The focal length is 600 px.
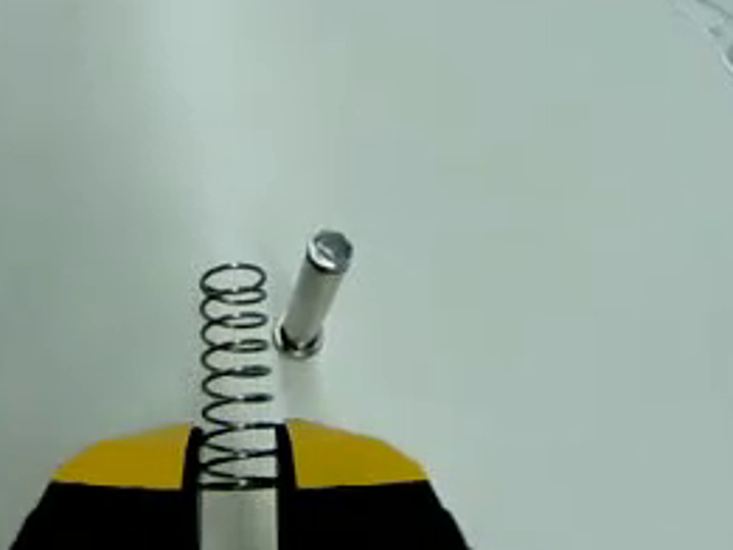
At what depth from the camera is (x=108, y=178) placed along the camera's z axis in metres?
0.210

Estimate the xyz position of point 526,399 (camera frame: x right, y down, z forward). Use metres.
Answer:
(0.058, 0.046, 0.205)

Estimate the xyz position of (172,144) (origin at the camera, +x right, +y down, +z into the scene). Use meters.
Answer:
(-0.077, -0.051, 0.224)

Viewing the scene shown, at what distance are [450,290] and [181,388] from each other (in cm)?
10.2

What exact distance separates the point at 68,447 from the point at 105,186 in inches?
3.97

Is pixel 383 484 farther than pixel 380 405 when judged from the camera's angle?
No

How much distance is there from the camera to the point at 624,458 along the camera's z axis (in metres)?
0.202

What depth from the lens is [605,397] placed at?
21.3 centimetres

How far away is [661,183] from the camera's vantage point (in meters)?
0.280

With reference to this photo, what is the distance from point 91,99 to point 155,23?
60 millimetres

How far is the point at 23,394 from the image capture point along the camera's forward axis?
0.537 ft

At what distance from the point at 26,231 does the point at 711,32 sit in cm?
48.1

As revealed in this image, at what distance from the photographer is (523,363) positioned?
213mm

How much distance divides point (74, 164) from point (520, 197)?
18.6 cm

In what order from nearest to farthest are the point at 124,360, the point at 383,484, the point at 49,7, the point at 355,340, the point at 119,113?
the point at 383,484 → the point at 124,360 → the point at 355,340 → the point at 119,113 → the point at 49,7

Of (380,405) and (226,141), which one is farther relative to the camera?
(226,141)

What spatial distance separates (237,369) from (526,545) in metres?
0.113

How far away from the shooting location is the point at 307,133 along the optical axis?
24.3cm

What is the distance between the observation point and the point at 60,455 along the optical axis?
158 millimetres

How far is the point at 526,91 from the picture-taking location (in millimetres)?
289

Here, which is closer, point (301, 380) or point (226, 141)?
point (301, 380)

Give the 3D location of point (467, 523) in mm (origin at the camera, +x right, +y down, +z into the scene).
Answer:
(35, 81, 180)

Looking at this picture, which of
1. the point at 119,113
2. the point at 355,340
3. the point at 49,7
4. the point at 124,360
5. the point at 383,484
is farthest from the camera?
the point at 49,7
